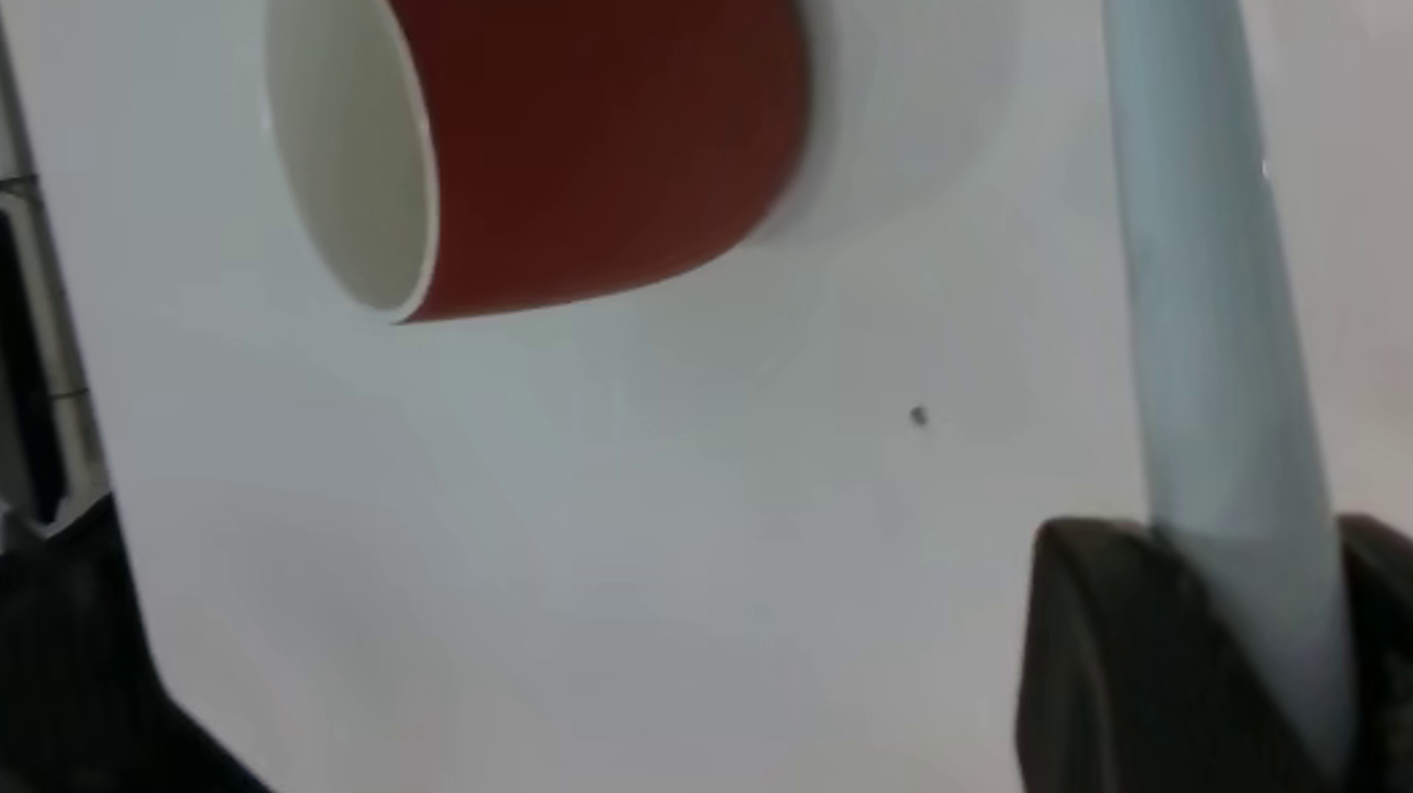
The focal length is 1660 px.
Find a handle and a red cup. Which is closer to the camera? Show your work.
Handle: at (1231, 438), depth ≈ 11.6 cm
Red cup: at (537, 56), depth ≈ 29.5 cm
Depths: 11.6 < 29.5
Answer: handle
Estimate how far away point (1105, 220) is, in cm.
27.9
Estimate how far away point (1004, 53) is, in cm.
28.9
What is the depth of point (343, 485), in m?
0.624
